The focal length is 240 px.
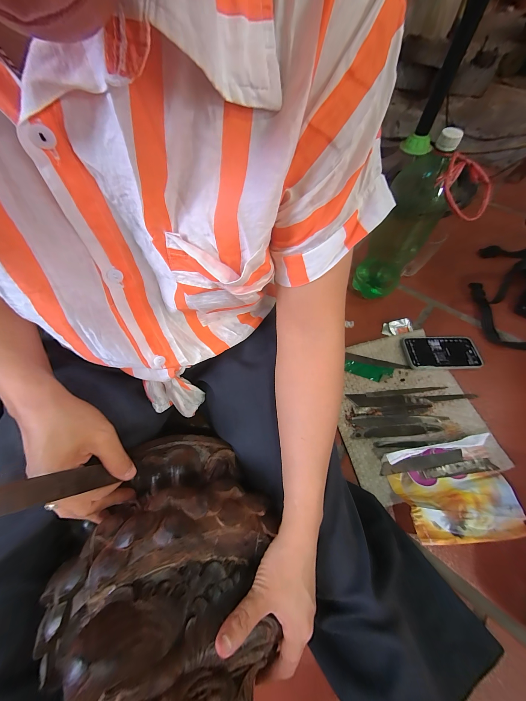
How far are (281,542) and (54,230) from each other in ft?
1.08

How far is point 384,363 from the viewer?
0.54 meters

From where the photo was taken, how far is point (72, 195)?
154mm

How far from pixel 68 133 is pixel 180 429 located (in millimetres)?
353

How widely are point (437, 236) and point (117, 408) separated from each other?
29.01 inches

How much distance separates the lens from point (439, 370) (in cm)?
52.1

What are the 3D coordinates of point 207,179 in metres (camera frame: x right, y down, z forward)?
(-0.037, -0.116, 0.164)

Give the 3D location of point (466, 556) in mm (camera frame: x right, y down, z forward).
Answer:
(317, 322, 377)

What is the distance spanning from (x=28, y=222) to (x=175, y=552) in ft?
0.92

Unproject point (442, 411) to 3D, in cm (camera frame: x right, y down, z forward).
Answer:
(36.1, 12.3, 48.4)

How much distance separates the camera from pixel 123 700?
0.17 m

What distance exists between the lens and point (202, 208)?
0.17 meters

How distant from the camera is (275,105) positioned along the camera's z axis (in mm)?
140

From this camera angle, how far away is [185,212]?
0.559ft

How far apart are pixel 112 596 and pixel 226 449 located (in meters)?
0.16

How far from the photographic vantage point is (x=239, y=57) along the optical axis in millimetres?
123

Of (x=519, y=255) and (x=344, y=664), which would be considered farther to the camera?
(x=519, y=255)

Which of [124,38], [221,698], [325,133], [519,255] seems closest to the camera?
[124,38]

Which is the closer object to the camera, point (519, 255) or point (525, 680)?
point (525, 680)

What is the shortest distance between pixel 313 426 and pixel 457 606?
381 mm

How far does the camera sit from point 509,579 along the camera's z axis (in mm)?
362

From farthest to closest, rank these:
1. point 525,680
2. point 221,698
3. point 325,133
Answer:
point 525,680
point 221,698
point 325,133

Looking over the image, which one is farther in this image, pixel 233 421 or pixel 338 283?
pixel 233 421
